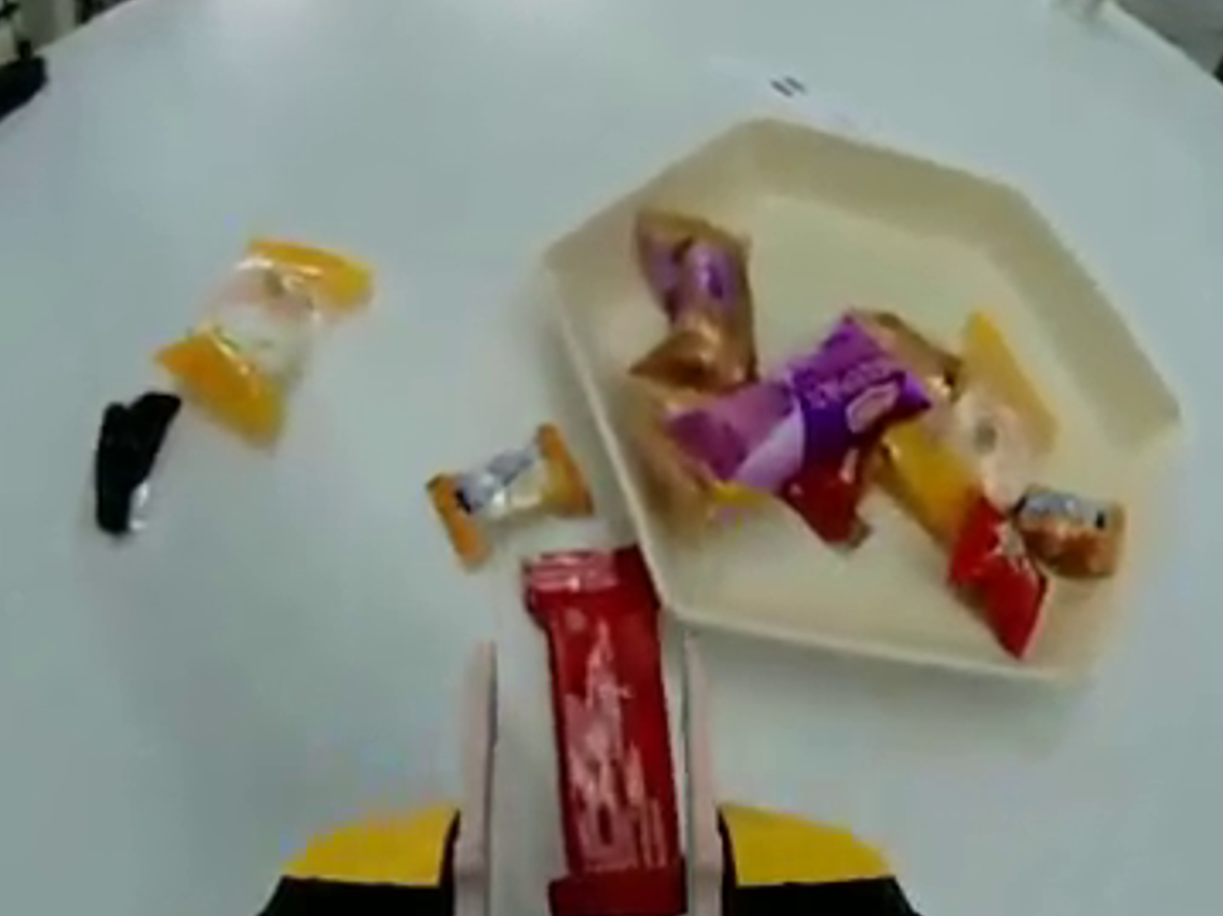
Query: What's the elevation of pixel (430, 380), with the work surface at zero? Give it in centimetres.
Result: 0.0 centimetres.
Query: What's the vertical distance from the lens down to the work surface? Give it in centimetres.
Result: 18.2 centimetres.
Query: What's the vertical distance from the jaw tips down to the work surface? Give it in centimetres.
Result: 4.3 centimetres.
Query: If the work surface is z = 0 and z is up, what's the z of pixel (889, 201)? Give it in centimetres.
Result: 1.5 centimetres.
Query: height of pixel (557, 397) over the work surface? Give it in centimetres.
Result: 0.0 centimetres.
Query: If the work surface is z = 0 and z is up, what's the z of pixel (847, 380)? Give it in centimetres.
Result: 3.6 centimetres.
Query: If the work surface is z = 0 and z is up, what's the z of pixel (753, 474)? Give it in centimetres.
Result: 3.0 centimetres.
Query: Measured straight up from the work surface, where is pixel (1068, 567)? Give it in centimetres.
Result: 1.6 centimetres.
